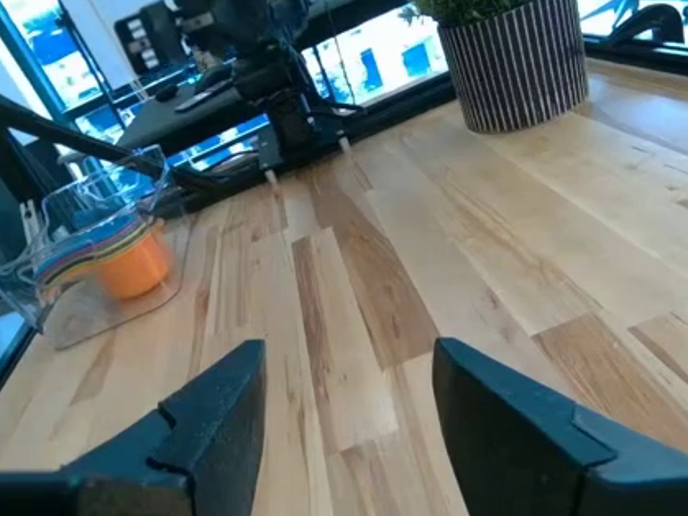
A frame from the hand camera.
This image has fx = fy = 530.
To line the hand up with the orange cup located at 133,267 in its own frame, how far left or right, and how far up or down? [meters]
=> 0.178 left; 0.122 down
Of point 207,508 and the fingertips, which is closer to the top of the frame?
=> the fingertips
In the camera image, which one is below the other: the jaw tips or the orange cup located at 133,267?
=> the jaw tips
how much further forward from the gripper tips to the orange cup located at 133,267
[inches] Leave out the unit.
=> 15.3
